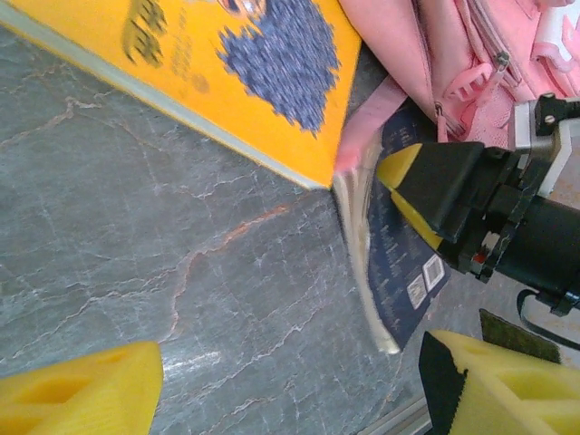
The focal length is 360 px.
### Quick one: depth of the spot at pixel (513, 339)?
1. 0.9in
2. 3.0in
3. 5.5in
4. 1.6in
2.

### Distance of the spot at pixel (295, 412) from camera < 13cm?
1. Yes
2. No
2.

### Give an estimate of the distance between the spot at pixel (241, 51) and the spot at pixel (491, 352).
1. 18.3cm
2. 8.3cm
1.

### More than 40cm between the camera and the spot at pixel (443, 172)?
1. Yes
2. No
2.

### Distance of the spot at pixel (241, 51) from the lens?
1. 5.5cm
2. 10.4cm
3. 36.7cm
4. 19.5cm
4.

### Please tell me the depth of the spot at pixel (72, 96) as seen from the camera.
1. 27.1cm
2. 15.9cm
2.

